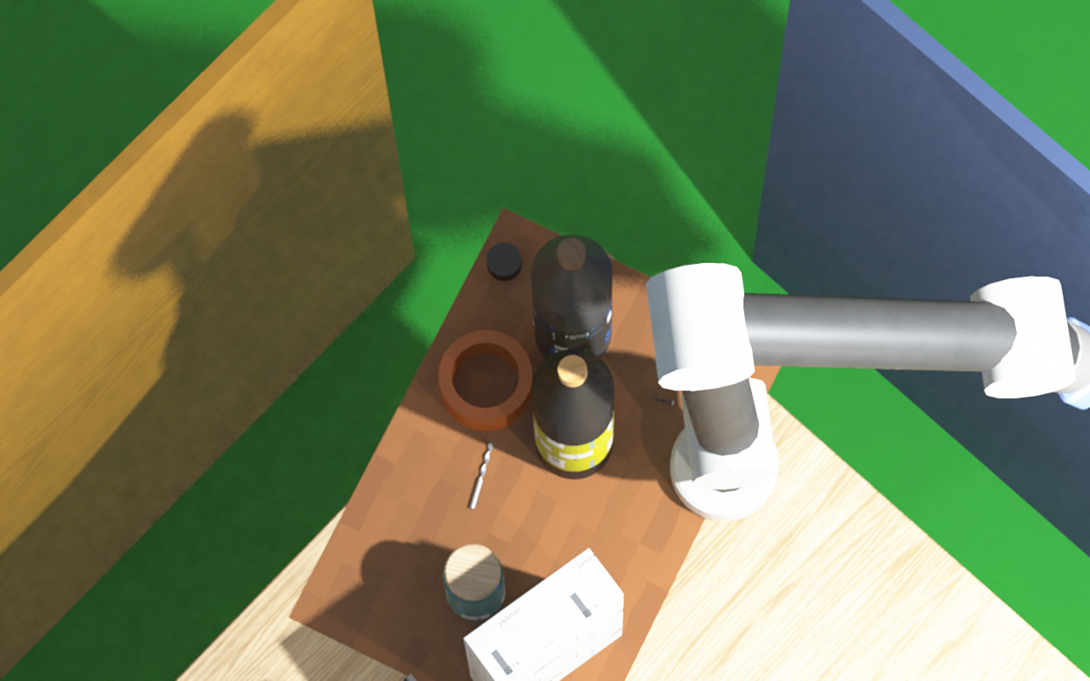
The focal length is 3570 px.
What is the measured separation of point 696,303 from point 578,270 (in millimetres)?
400

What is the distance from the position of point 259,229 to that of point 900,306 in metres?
1.076

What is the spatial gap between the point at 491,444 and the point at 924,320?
0.683m

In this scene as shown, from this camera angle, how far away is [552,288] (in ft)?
12.493

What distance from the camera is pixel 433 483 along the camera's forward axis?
4.014m

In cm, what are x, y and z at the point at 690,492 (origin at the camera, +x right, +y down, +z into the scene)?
(16.1, 16.9, 397.1)

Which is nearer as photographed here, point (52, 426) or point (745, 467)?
point (745, 467)

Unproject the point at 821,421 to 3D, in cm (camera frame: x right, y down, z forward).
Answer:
(38.1, 11.2, 493.3)

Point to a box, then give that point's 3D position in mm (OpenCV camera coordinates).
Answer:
[549,626], at (5, 300, 3737)

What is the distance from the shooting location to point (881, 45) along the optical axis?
3914 mm

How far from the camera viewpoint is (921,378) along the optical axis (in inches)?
189.45

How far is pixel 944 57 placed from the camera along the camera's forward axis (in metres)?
3.833

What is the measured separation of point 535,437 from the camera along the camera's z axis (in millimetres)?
3969

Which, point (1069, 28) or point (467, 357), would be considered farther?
point (1069, 28)

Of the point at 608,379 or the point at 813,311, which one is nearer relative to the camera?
the point at 813,311

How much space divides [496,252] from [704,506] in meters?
0.381

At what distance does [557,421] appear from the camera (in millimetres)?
3786

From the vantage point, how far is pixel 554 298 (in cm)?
381.4
